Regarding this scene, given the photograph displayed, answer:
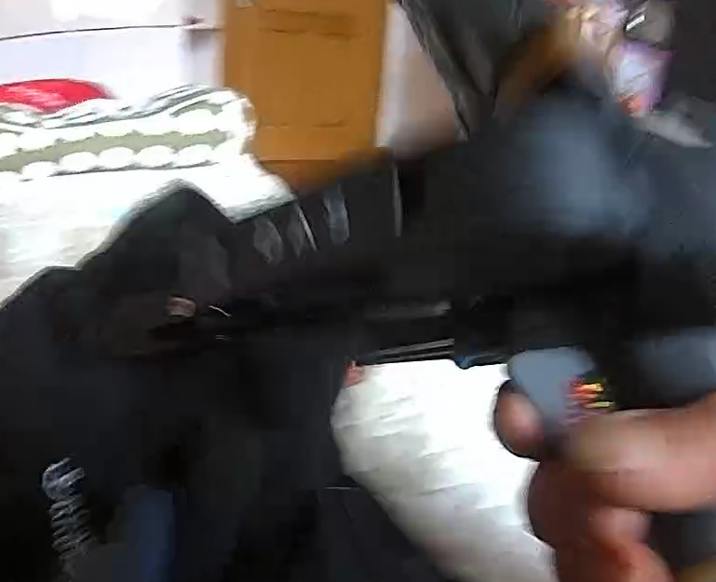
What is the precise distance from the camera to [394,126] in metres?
3.255

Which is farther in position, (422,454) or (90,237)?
(90,237)

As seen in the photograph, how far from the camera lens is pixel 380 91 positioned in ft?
10.616

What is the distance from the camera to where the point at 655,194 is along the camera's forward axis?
0.090m

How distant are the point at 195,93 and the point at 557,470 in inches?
28.92

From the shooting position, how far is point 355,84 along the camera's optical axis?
123.66 inches

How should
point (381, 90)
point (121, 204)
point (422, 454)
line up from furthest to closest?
point (381, 90)
point (121, 204)
point (422, 454)

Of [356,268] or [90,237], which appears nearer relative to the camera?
[356,268]

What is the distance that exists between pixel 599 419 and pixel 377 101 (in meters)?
3.352

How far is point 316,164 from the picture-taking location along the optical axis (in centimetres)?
323.8

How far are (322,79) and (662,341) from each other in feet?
10.433

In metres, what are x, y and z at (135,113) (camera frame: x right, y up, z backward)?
(-0.294, 0.254, -0.726)

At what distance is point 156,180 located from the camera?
0.680 meters

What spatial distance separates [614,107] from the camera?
0.098 m

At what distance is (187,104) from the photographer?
0.717m

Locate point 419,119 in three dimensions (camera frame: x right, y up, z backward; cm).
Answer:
(35.7, 92.9, -303.6)

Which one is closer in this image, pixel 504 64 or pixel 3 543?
pixel 504 64

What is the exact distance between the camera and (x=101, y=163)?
0.675 m

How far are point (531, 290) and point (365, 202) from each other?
3.2cm

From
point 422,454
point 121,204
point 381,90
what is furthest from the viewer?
point 381,90

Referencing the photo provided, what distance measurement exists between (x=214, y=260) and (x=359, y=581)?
6.1cm

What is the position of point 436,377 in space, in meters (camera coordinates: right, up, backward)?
(0.050, -0.053, -0.358)

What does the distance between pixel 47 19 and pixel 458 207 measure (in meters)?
2.198
